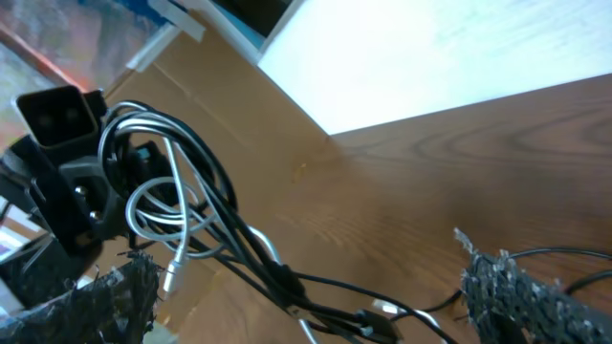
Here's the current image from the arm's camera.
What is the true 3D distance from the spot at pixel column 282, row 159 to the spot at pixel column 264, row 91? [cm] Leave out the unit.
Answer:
23.7
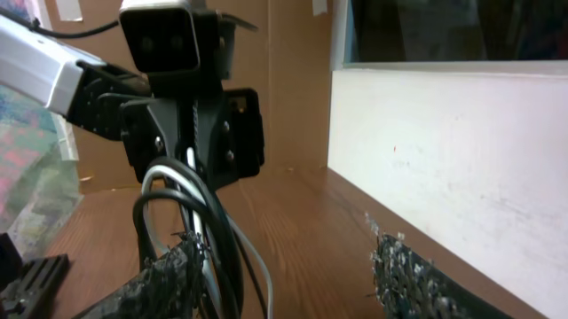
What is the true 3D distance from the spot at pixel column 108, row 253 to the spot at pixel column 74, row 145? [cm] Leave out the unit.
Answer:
41.5
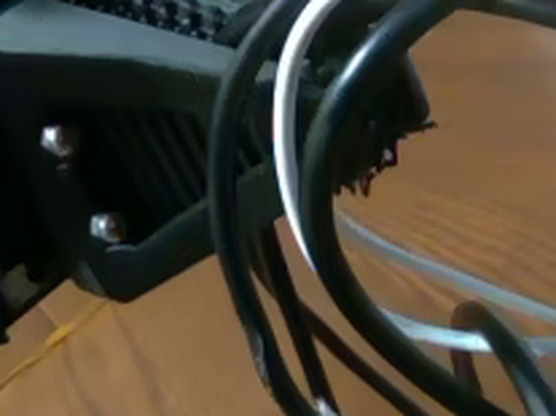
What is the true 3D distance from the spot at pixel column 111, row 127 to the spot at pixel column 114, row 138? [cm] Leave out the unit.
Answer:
0.3
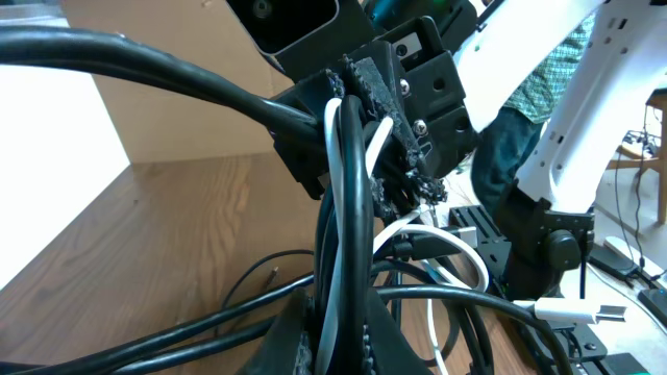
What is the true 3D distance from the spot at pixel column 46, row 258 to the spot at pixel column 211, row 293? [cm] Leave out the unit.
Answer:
33.6
